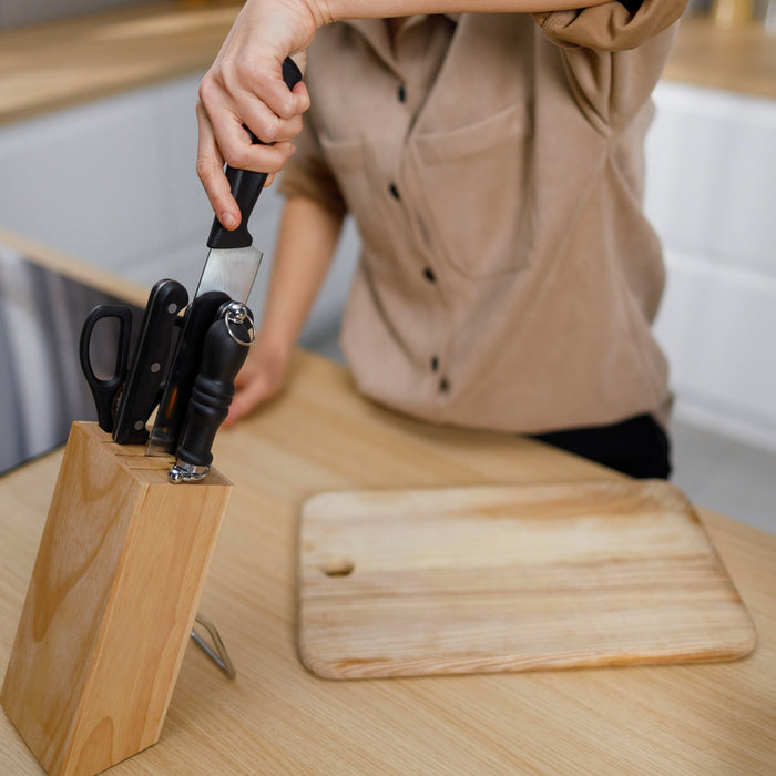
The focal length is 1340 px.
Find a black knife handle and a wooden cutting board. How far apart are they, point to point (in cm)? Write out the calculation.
Black knife handle: pixel (247, 185), depth ~ 89.5 cm
Wooden cutting board: pixel (511, 580), depth ~ 102.7 cm
Offset across the image ~ 33.9 cm
Depth offset = 102.7 - 89.5 = 13.2 cm
Total distance = sqrt(offset across the image**2 + depth offset**2) = sqrt(33.9**2 + 13.2**2) = 36.4 cm
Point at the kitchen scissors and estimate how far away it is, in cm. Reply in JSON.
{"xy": [120, 369], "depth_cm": 88.2}
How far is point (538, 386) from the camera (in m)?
1.334
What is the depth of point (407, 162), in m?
1.230
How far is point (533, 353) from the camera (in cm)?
132.0
